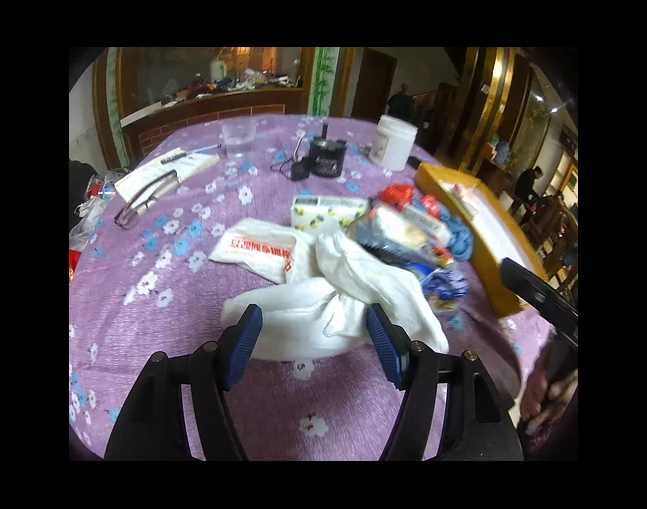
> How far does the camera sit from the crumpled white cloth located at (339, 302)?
~12.5 cm
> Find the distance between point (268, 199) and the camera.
~25.3 cm
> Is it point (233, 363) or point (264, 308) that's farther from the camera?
Point (264, 308)
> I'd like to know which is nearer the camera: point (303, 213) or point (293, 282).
Point (293, 282)
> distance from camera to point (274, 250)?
~17.5 cm
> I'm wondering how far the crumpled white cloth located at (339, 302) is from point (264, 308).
~4.9 cm
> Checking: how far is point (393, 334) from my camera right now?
~8.2 cm
